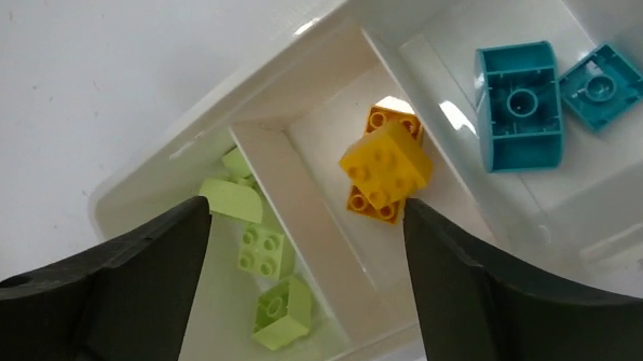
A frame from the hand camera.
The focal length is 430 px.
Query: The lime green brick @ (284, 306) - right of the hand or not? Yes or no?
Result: no
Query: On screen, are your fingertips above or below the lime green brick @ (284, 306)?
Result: above
